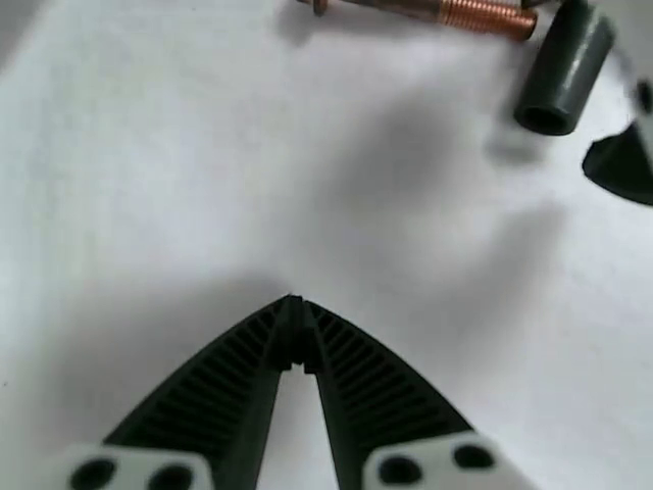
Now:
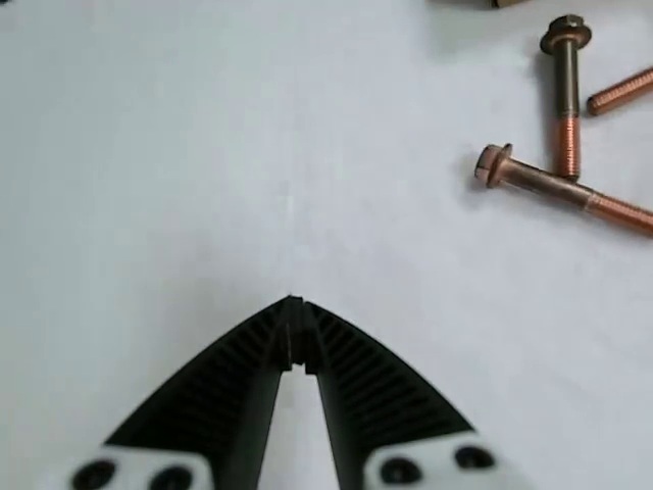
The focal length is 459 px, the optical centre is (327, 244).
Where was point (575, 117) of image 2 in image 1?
out of view
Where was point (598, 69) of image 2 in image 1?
out of view
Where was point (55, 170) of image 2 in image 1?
out of view
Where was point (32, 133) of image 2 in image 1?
out of view
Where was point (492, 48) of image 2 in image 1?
out of view
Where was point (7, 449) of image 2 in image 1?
out of view
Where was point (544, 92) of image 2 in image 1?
out of view
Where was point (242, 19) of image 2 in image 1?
out of view
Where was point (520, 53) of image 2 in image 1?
out of view
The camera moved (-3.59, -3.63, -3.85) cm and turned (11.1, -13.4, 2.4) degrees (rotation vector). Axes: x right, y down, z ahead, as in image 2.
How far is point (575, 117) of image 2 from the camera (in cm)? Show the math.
Same point in image 1: out of view, so can't triangulate
Depth by eye ≈ 19.9 cm
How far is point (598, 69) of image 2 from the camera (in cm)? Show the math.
Same point in image 1: out of view, so can't triangulate
Depth by eye ≈ 21.2 cm
